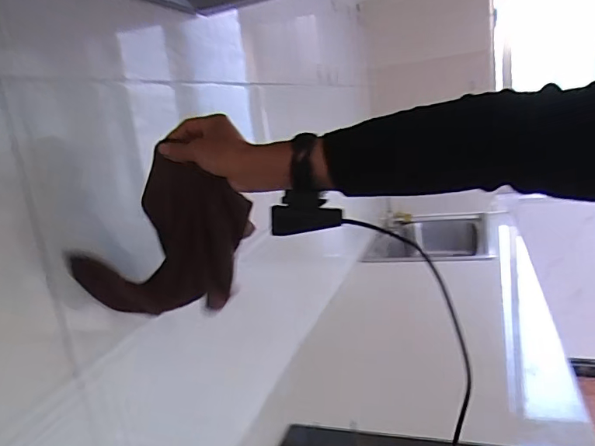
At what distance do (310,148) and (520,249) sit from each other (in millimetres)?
1638

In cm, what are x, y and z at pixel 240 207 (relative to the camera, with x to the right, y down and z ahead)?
(-6.1, -1.7, 49.6)

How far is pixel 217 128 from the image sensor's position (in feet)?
1.633

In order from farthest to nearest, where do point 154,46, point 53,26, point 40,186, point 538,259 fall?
point 538,259 > point 154,46 > point 53,26 > point 40,186

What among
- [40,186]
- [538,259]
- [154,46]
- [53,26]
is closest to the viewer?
[40,186]

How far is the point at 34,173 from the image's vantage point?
0.452 metres

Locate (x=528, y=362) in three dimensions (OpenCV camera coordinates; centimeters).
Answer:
(100.2, 60.5, 200.2)

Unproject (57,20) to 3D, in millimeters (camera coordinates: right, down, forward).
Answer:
(-262, -221, 504)

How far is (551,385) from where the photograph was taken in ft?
6.442

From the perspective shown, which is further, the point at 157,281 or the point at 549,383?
the point at 549,383

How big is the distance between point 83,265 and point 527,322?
1.903 m

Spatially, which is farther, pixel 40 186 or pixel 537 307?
pixel 537 307

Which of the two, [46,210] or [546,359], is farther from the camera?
[546,359]

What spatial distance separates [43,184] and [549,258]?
6.056 ft

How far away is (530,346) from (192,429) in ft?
5.616

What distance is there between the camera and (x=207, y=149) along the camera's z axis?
0.462 meters

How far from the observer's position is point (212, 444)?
2.343 ft

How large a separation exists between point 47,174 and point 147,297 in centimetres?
16.8

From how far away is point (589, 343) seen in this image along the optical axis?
1894 millimetres

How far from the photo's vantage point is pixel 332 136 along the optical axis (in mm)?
440

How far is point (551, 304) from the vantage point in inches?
74.25

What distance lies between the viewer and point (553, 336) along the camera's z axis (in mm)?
1917

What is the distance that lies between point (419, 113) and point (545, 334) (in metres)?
1.864
